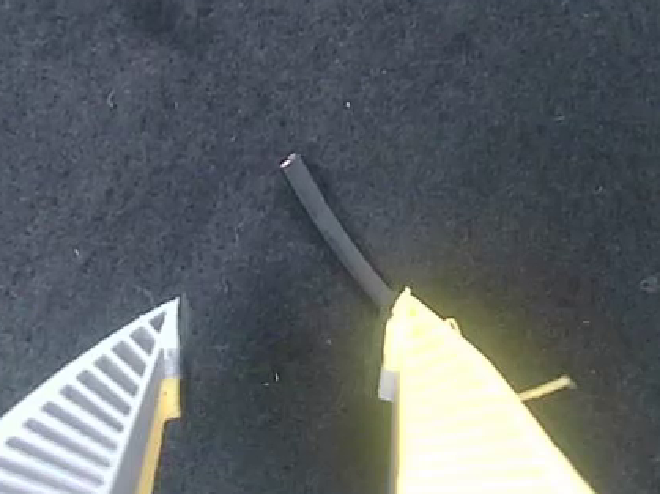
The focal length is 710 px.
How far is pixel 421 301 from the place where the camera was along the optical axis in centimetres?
15.9

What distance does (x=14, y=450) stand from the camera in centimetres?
8.7

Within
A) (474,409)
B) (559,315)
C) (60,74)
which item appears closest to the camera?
(474,409)

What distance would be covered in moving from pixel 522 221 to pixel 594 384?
40 millimetres

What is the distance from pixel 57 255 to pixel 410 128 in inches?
3.13

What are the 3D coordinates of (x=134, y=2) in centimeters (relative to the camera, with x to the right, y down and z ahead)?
(-4.0, -5.1, 14.4)

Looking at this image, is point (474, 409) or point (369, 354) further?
point (369, 354)

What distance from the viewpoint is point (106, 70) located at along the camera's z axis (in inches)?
5.65

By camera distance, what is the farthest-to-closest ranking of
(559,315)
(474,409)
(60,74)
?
(559,315)
(60,74)
(474,409)

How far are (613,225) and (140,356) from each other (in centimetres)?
11.2

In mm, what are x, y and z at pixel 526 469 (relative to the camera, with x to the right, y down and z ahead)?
(23, 26, 90)

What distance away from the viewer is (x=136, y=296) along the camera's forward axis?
145 mm

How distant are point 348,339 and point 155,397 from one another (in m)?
0.058

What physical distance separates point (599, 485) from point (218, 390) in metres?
0.088

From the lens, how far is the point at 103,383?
10.2cm

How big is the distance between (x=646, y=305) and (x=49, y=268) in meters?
0.131

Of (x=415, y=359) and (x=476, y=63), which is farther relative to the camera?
(x=476, y=63)

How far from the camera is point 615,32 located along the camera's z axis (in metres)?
0.168

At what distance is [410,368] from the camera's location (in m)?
0.112

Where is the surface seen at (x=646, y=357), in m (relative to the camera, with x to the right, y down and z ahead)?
(0.071, 0.025, 0.171)

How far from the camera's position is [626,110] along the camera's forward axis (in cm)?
16.9

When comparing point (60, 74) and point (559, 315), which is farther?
point (559, 315)

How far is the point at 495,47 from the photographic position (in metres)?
0.162
